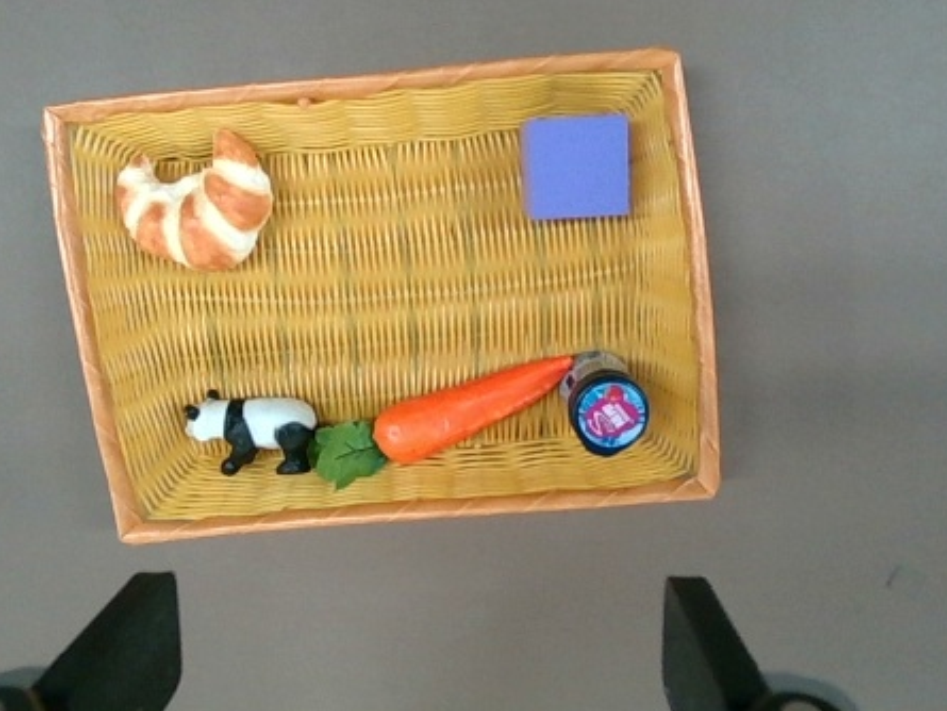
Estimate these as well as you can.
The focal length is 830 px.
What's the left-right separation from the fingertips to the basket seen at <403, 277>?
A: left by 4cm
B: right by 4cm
A
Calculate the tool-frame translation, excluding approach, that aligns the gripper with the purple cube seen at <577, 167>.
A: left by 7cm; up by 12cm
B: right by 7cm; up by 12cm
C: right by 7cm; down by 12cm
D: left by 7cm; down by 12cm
B
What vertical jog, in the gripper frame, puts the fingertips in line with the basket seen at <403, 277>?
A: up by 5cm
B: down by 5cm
A
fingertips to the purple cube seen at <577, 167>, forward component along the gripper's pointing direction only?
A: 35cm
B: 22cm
A
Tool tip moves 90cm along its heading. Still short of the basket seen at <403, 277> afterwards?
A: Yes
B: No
B
